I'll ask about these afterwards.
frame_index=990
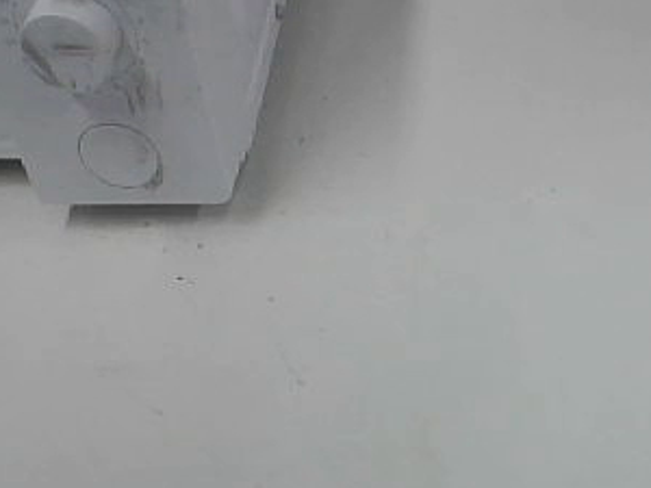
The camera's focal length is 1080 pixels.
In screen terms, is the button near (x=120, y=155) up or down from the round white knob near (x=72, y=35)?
Down

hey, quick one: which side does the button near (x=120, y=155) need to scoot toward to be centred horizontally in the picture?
Right

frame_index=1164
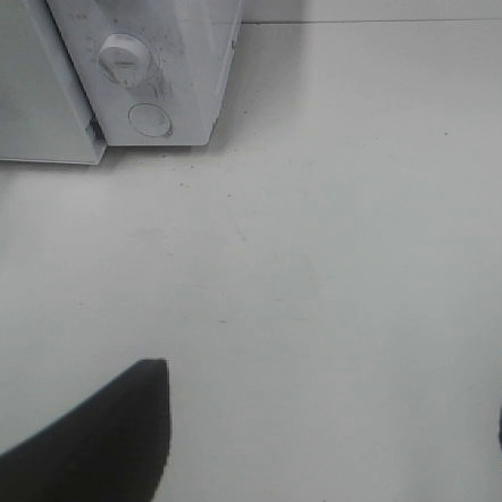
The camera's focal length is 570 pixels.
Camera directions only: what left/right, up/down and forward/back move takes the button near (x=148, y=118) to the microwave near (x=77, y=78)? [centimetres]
Left by 5.1 cm / up by 2.8 cm / back by 2.1 cm

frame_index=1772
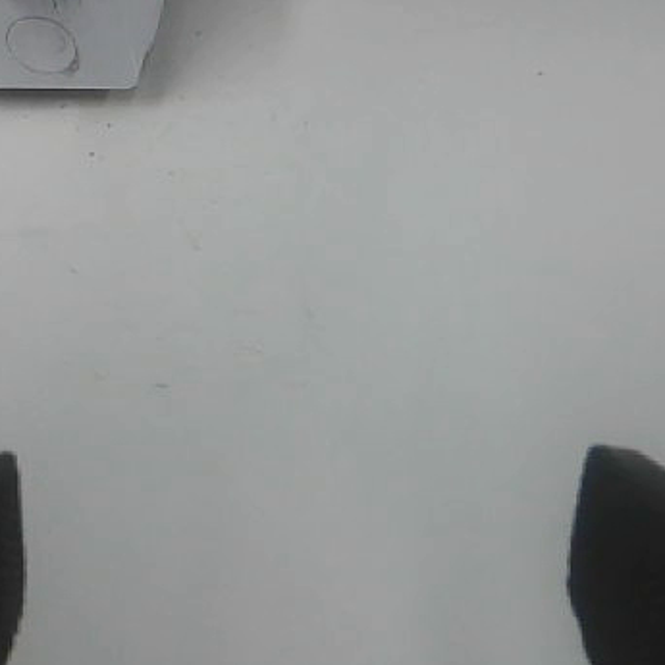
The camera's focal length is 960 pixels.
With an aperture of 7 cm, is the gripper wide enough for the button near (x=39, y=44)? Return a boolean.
True

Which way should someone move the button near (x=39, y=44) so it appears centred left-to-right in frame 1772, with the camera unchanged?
Right

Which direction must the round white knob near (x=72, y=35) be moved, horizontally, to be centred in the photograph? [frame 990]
Right

